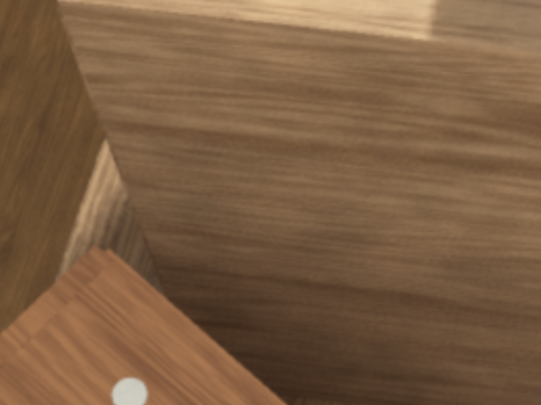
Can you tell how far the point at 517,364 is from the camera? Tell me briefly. The depth of the point at 517,364 is 1.30 m.
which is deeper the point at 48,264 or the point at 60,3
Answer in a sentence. Out of the point at 48,264 and the point at 60,3, the one further from the camera is the point at 48,264.
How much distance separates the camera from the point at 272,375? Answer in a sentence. Seen from the camera, the point at 272,375 lies at a depth of 1.41 m.
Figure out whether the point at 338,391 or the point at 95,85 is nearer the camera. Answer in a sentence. Out of the point at 95,85 and the point at 338,391, closest to the camera is the point at 95,85.
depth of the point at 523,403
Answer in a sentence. The z-distance from the camera to the point at 523,403 is 1.38 m.
